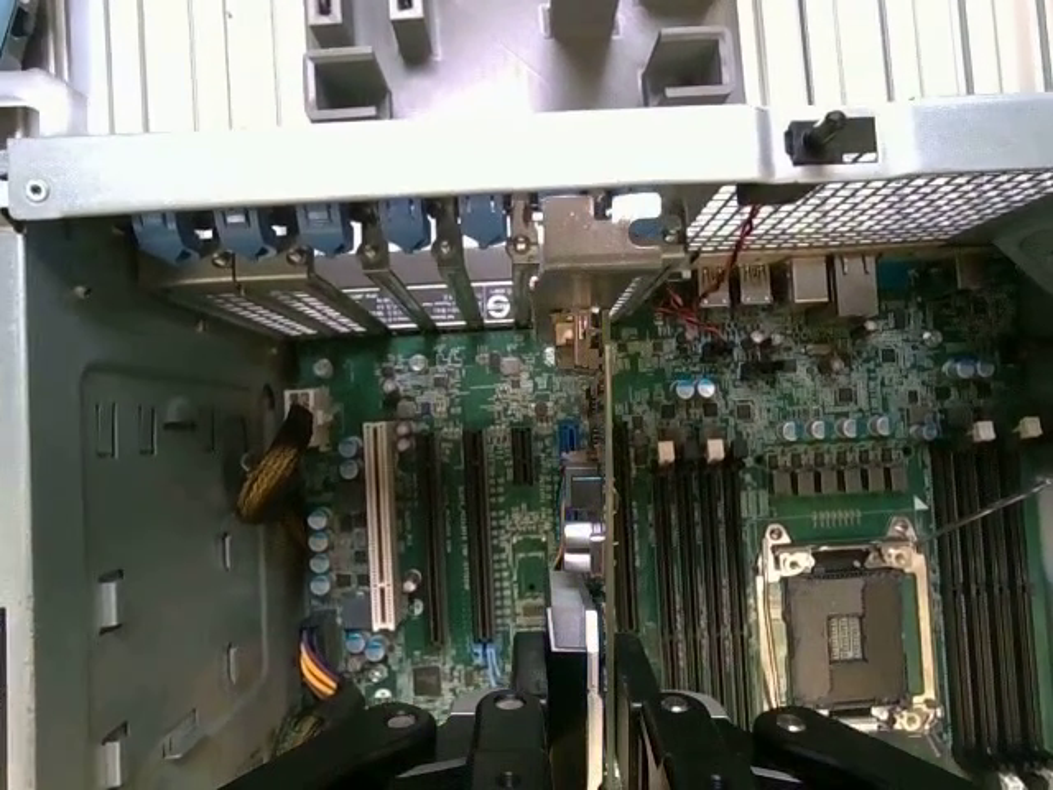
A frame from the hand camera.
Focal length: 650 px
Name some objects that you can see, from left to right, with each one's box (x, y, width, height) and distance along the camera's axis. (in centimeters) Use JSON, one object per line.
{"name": "blue plastic clip", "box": [133, 212, 71, 53], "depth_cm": 16.2}
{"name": "blue plastic clip", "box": [214, 209, 64, 51], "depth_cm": 16.3}
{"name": "blue plastic clip", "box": [296, 202, 58, 55], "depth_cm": 16.3}
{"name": "green computer motherboard", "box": [298, 262, 755, 497], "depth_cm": 27.7}
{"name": "black yellow cable bundle", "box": [299, 632, 42, 67], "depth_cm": 24.2}
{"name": "white expansion slot", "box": [364, 423, 36, 207], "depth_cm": 27.0}
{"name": "blue plastic clip", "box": [378, 199, 55, 53], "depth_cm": 16.3}
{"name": "black expansion slot", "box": [416, 433, 32, 214], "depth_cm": 27.6}
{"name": "blue plastic clip", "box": [459, 194, 49, 55], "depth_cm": 16.5}
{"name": "black memory slot", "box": [462, 430, 33, 212], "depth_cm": 27.8}
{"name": "black expansion slot", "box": [510, 426, 25, 60], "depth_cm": 27.4}
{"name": "black memory slot", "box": [614, 421, 24, 211], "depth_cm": 27.9}
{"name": "black memory slot", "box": [653, 469, 31, 219], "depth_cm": 27.6}
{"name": "black memory slot", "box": [675, 461, 31, 229], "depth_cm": 27.8}
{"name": "black memory slot", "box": [698, 464, 29, 237], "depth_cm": 27.7}
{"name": "black memory slot", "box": [721, 459, 33, 267], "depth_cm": 27.5}
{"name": "black expansion slot", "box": [931, 444, 110, 326], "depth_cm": 28.1}
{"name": "black memory slot", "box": [931, 446, 48, 316], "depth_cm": 27.8}
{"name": "black memory slot", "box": [974, 444, 49, 310], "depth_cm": 27.8}
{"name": "black memory slot", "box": [995, 448, 48, 311], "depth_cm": 28.2}

